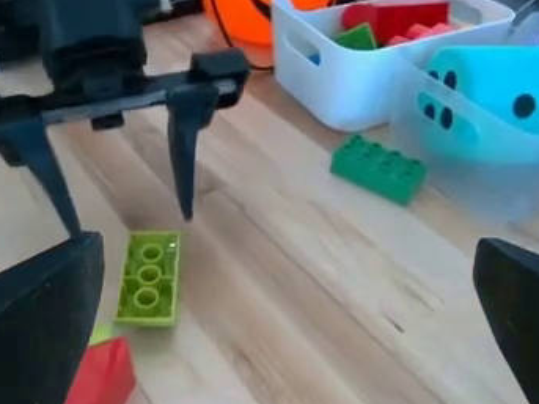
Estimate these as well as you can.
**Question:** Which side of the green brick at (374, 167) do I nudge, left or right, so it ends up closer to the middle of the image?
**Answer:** right

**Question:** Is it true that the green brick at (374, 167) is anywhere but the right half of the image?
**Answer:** no

